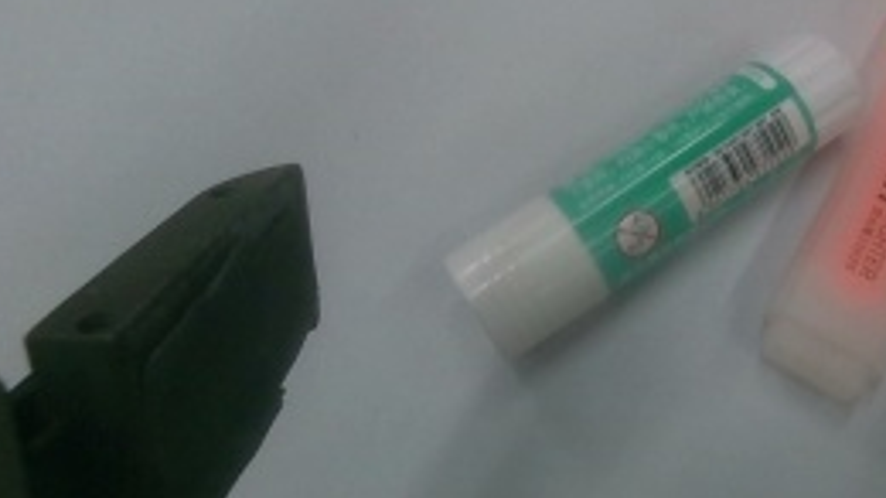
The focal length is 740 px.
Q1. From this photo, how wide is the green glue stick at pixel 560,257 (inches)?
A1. 0.9

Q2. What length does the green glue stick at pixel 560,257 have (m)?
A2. 0.094

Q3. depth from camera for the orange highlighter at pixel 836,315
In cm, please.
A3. 14.7

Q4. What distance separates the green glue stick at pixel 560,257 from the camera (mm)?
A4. 145

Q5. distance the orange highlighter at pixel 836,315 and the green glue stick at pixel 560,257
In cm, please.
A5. 5.6

